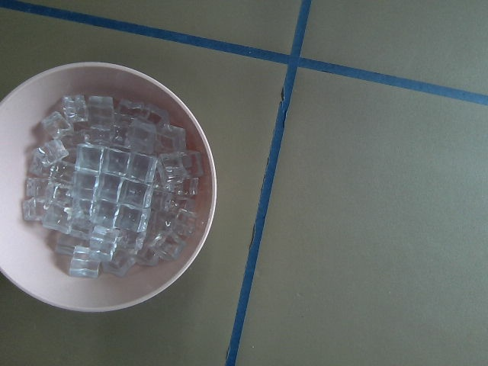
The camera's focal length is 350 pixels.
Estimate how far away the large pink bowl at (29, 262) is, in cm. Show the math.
Actual size: about 20.1 cm
Edge pixels: (108, 64), (108, 309)
Apparent size = 309 - 64 = 245 px
Depth = focal length * actual size / apparent size = 350 * 20.1 / 245 = 28.7 cm
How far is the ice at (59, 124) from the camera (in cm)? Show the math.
Actual size: about 2.1 cm
Edge pixels: (49, 134), (65, 119)
Apparent size = sqrt((65 - 49)^2 + (134 - 119)^2) = 22 px
Depth = focal length * actual size / apparent size = 350 * 2.1 / 22 = 33.4 cm
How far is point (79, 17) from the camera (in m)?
0.38
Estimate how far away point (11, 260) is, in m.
0.30
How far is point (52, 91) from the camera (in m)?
0.31
